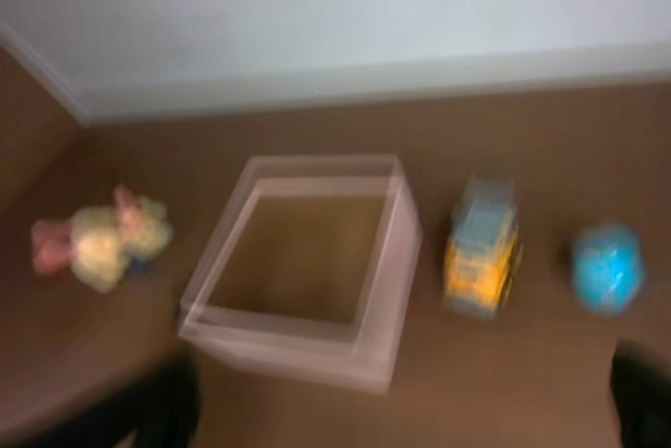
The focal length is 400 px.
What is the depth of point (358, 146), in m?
0.627
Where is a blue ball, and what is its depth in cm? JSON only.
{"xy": [609, 263], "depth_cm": 35.8}
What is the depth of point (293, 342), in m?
0.358
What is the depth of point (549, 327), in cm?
39.3
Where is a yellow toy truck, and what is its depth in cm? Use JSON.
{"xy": [485, 248], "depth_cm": 38.6}
